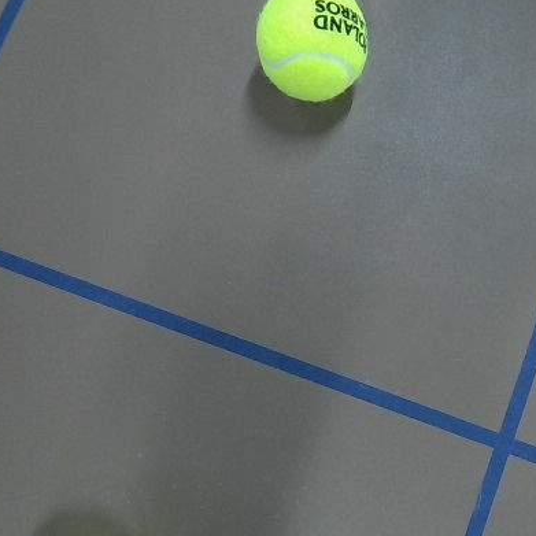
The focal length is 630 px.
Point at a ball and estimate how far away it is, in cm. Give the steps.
Pixel: (311, 32)
Opposite edges: (257, 44), (368, 44)
Span in the image = 368 - 257 = 111 px
True span ≈ 6.5 cm
Distance from the camera = focal length · true span / span in the image = 630 · 6.5 / 111 = 36.9 cm
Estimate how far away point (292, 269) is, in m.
0.404
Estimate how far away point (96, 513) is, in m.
0.384
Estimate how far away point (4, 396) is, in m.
0.391
